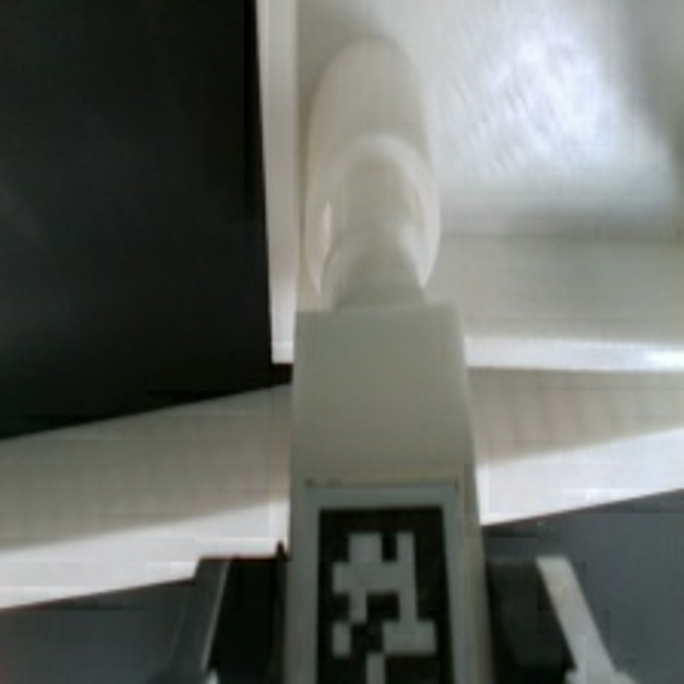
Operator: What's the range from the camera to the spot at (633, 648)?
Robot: ~28.3 cm
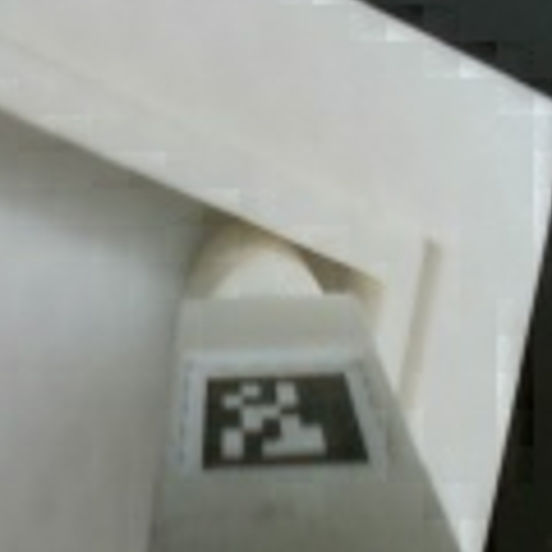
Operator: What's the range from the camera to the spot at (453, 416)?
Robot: ~14.7 cm
